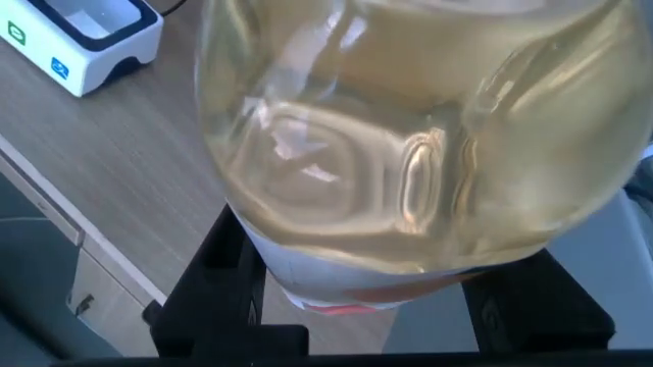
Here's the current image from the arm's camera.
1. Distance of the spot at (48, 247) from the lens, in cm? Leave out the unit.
83.2
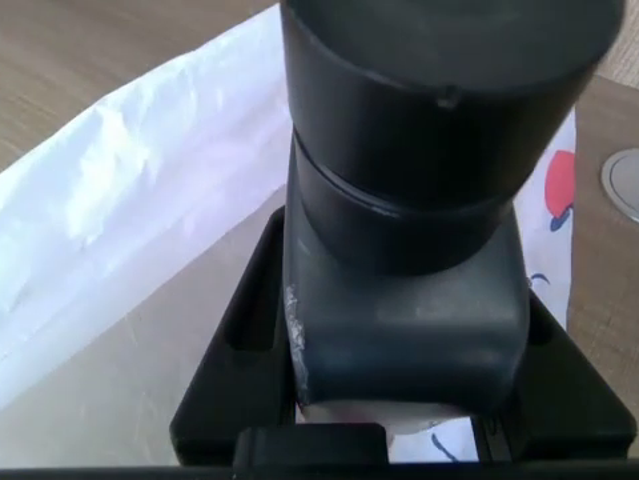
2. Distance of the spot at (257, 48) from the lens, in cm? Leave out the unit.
15.9
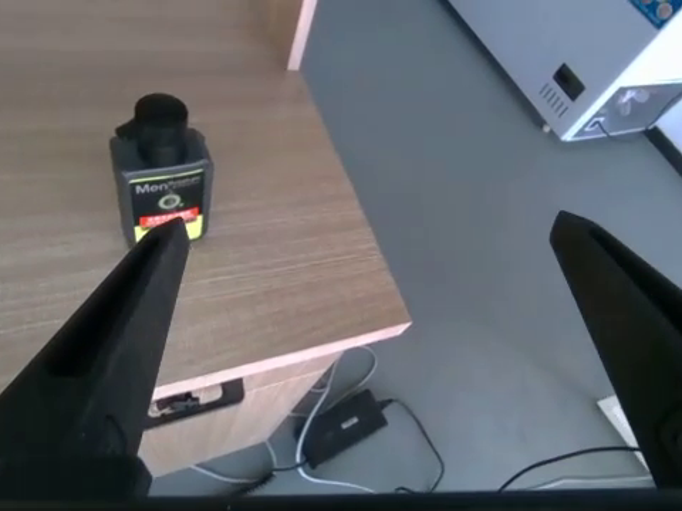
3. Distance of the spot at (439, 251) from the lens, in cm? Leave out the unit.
144.8
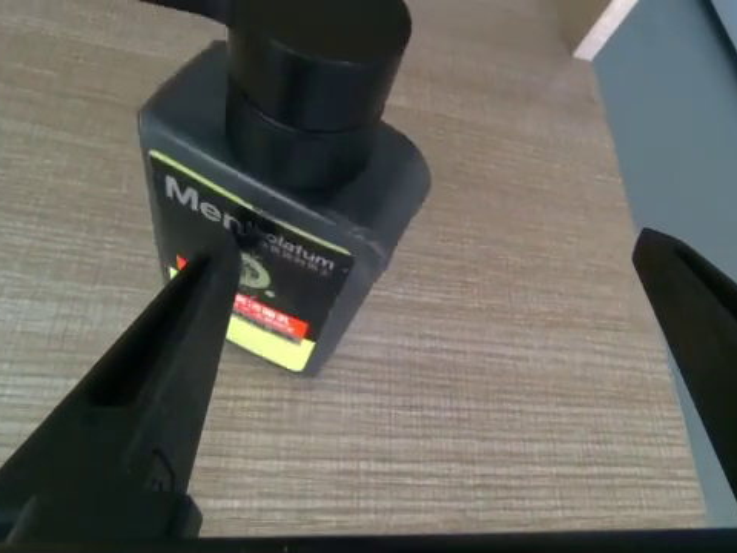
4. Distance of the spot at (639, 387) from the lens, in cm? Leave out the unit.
22.3
